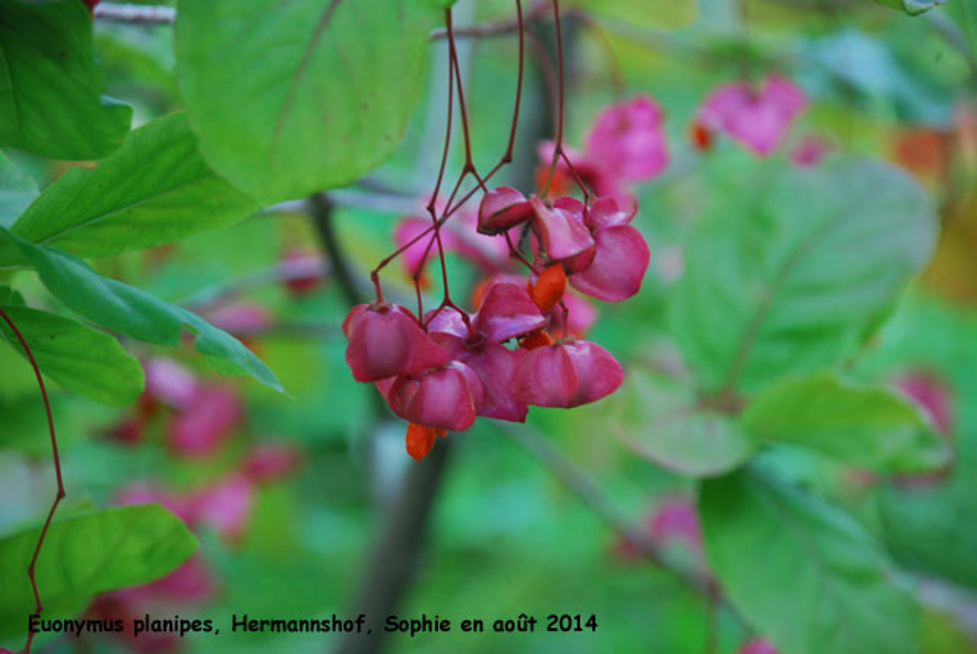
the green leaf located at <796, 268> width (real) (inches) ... 1.9
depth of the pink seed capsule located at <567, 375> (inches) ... 5.5
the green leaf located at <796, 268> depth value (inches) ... 8.0
